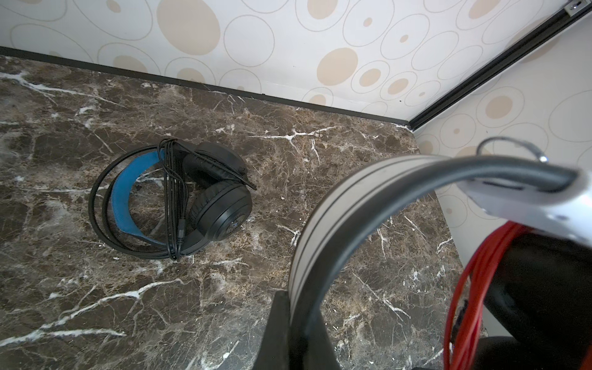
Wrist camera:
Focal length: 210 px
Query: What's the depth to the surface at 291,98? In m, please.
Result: About 0.577 metres.
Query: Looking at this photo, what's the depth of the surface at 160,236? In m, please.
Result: 0.335 metres from the camera.
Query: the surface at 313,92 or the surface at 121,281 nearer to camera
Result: The closer one is the surface at 121,281.
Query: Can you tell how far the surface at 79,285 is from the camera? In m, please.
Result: Maybe 0.280 metres.
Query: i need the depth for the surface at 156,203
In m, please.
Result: Depth: 0.348 metres.
